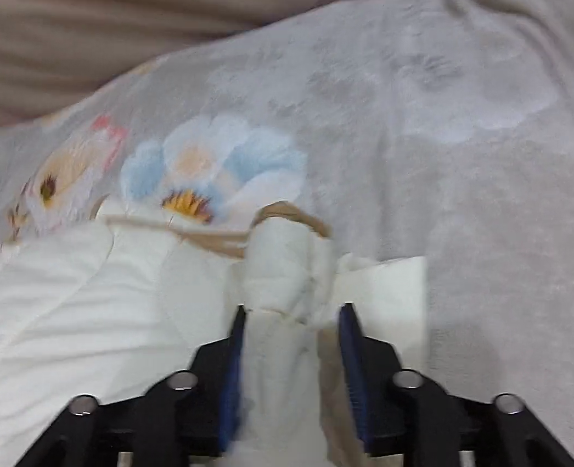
- Tell me: the surface at (372,132) or the surface at (83,95), which is nearer the camera?
- the surface at (372,132)
- Which is more close to camera, the surface at (198,107) or the surface at (274,200)?
- the surface at (274,200)
- Depth-wise, which is further back, the surface at (563,229) or the surface at (221,64)?
- the surface at (221,64)
